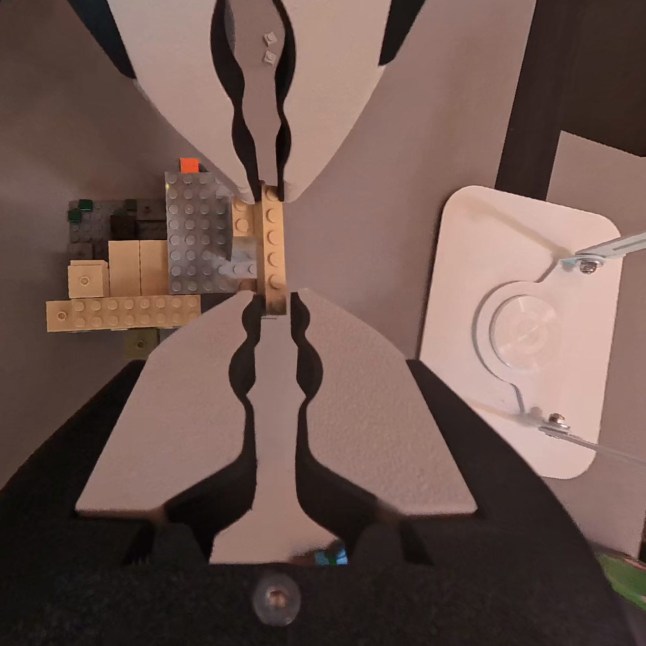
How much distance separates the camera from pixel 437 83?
13.56 inches

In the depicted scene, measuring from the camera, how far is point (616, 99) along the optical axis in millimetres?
385

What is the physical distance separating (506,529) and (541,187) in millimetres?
369

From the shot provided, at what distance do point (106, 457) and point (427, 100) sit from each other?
36.6cm

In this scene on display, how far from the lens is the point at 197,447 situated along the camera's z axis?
2.80 inches

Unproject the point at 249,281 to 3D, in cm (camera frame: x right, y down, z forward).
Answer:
(-3.9, -2.1, 19.6)

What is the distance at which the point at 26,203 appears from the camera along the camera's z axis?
26.3cm

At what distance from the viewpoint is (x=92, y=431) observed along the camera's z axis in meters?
0.07

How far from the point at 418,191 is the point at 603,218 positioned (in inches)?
6.54

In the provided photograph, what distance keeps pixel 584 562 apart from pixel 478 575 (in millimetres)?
16

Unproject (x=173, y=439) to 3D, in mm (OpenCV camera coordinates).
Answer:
(-29, 22, 72)

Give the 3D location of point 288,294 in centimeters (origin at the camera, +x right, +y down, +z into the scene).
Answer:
(-3.0, -2.2, 31.0)

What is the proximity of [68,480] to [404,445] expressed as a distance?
0.06 m

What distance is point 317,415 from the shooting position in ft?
0.27

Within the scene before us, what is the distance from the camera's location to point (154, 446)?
0.07m

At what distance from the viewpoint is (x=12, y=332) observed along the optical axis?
0.26 m

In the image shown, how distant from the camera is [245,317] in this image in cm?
11.1

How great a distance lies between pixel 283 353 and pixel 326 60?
0.23m
